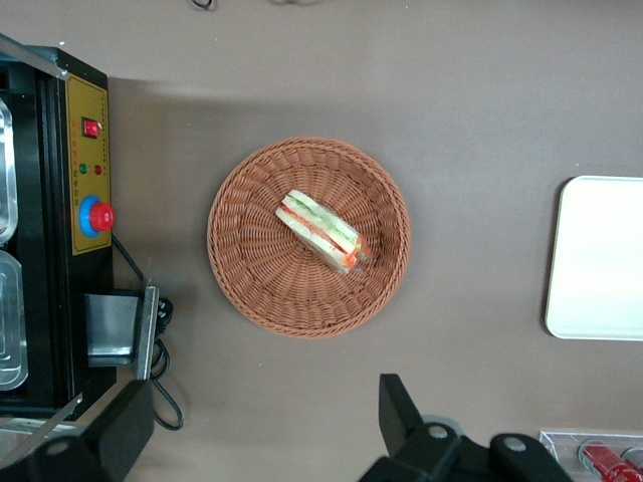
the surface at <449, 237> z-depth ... 621 millimeters.
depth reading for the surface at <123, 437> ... 118 millimeters.
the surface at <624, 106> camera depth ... 593 millimeters.
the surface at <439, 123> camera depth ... 595 millimeters.
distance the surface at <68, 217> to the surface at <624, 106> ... 810 millimeters.
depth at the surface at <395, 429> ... 122 millimeters.
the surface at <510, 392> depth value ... 659 millimeters.
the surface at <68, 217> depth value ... 493 millimeters.
